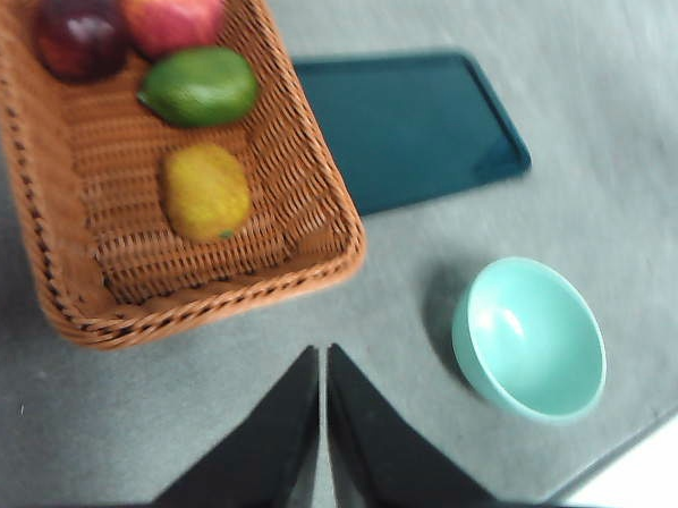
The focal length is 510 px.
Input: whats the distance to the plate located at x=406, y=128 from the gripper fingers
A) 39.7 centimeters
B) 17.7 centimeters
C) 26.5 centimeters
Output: A) 39.7 centimeters
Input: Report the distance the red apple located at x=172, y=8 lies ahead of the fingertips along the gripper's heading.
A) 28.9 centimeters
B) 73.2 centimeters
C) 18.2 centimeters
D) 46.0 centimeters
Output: A) 28.9 centimeters
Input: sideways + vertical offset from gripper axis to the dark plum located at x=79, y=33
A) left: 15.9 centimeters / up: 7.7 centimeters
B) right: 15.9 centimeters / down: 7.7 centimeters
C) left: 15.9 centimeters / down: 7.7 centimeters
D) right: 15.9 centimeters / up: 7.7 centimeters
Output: A) left: 15.9 centimeters / up: 7.7 centimeters
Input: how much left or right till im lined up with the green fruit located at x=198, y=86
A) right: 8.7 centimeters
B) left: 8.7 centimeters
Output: B) left: 8.7 centimeters
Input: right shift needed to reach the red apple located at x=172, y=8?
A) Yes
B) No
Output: B) No
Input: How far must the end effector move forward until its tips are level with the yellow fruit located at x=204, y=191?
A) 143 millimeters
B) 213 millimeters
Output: B) 213 millimeters
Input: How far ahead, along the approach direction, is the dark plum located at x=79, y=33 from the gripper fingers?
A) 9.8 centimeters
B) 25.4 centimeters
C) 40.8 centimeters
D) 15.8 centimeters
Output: B) 25.4 centimeters
